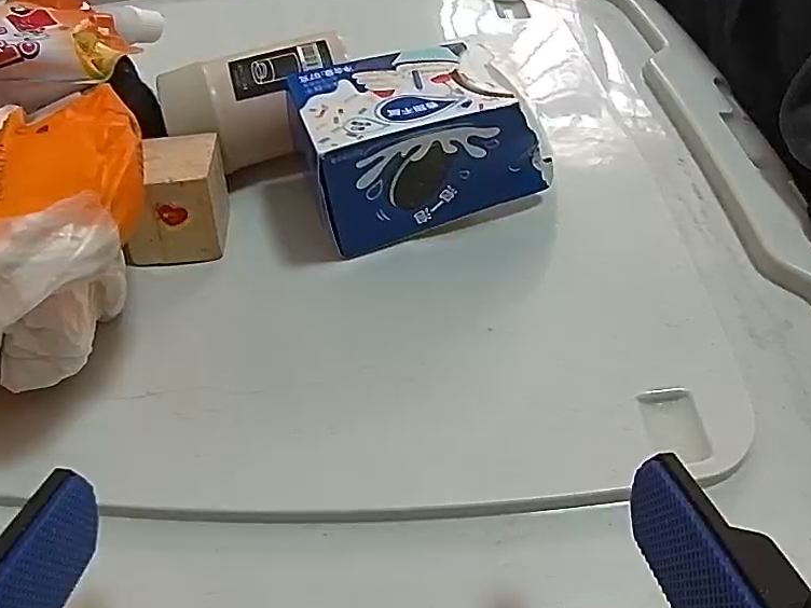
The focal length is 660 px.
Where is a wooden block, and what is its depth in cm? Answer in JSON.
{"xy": [181, 228], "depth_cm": 22.2}
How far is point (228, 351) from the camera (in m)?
0.20
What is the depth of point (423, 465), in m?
0.17
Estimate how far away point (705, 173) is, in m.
0.26
